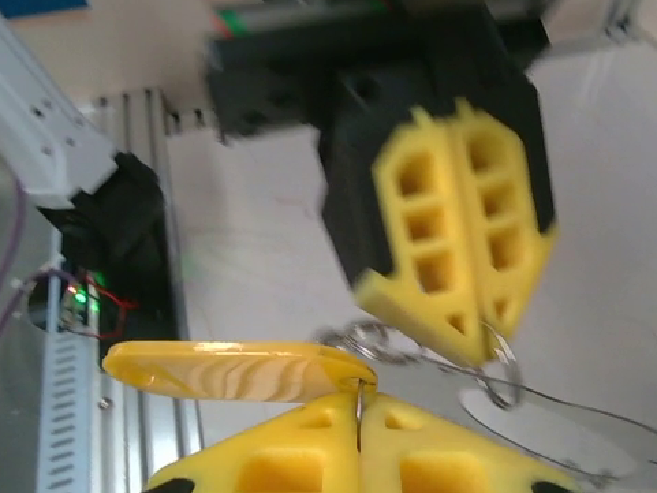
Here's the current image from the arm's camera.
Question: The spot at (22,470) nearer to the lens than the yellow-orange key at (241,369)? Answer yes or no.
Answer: no

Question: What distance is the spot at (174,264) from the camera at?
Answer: 55.8 cm

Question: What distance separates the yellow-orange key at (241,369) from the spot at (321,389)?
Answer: 1.4 cm

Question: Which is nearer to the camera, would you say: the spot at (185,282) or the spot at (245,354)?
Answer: the spot at (245,354)

